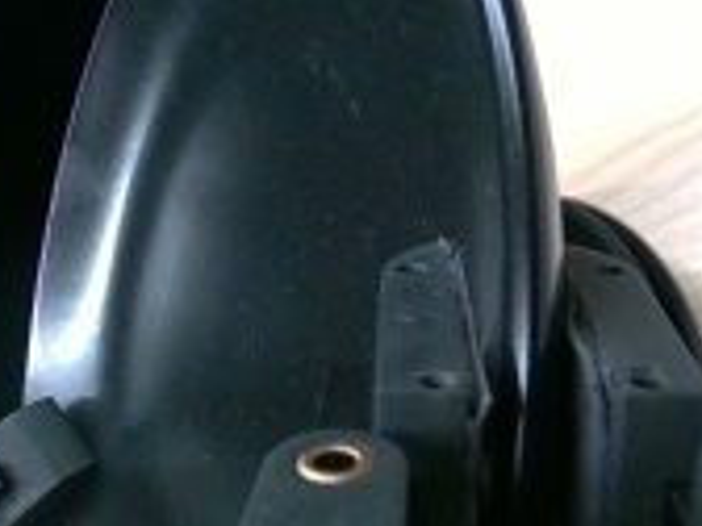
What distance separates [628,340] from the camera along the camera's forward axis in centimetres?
8.2

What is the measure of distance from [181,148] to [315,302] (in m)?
0.08

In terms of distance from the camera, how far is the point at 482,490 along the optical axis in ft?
0.28

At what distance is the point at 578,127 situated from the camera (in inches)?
12.54

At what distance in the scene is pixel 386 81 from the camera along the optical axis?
0.556 feet

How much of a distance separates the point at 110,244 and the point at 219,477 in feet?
0.28

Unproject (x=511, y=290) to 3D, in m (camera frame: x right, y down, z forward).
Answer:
(0.016, 0.003, 0.090)

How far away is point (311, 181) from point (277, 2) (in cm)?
4.4

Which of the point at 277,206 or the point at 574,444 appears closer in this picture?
the point at 574,444

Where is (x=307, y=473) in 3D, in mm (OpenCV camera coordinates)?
(-3, 16, 70)

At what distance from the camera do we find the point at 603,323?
0.09 metres

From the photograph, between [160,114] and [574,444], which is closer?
[574,444]

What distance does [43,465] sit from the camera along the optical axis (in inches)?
8.83

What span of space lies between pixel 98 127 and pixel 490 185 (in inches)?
6.70

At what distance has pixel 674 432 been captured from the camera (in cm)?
7.3

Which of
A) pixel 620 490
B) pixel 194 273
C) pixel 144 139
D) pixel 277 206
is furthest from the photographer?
pixel 144 139

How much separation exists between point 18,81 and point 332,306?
1.39 m

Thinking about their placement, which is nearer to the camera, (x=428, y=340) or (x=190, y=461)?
(x=428, y=340)

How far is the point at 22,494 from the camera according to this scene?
0.731 feet

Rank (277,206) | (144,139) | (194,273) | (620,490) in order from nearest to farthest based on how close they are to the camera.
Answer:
(620,490), (277,206), (194,273), (144,139)

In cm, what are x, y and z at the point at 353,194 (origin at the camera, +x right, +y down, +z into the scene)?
(0.1, -1.3, 17.9)

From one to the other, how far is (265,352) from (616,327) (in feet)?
0.40

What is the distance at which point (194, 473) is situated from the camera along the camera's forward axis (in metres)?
0.21
